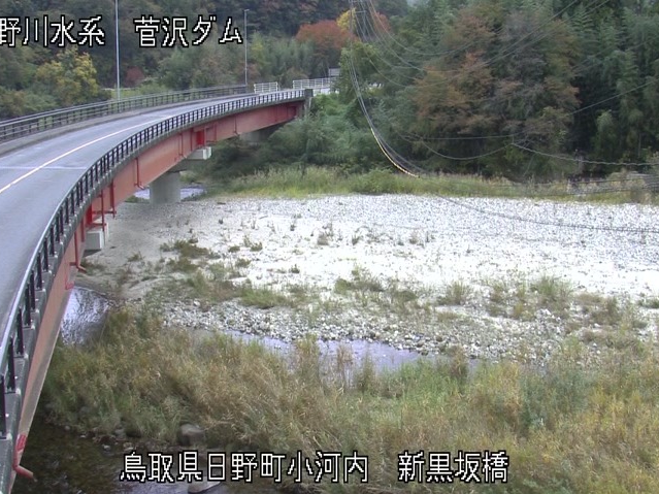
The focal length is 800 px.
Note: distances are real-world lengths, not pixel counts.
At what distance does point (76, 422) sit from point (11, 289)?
210 inches

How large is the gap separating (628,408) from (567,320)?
8.49 metres

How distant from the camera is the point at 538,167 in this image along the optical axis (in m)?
56.9

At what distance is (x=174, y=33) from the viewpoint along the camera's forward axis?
31171 millimetres

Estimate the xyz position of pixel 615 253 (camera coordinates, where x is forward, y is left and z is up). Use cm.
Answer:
(3380, -1193, -26)

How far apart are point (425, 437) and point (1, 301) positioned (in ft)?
27.8

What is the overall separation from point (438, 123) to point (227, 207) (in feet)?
64.1

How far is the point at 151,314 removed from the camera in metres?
25.8

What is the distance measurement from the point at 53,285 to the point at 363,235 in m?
23.0

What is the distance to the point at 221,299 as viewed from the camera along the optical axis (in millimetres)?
28790

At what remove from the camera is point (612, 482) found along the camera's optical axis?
13830 mm

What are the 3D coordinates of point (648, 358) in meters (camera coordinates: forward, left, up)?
(20.25, -7.97, -2.78)

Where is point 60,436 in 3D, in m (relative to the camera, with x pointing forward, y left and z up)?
(18.71, 6.31, -4.45)

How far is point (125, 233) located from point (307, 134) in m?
29.2

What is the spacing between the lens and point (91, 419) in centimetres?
1905

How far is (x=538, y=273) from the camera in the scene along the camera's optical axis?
101 ft

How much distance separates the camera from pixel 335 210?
45.6 metres

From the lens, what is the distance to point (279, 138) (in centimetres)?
6831

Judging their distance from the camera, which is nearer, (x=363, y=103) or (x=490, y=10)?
(x=490, y=10)

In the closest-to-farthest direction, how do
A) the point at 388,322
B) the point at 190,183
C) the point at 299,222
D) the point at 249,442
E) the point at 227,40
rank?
the point at 249,442
the point at 388,322
the point at 227,40
the point at 299,222
the point at 190,183

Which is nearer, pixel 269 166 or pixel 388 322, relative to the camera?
pixel 388 322

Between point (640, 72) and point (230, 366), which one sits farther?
point (640, 72)

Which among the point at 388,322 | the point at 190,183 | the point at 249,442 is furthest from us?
the point at 190,183
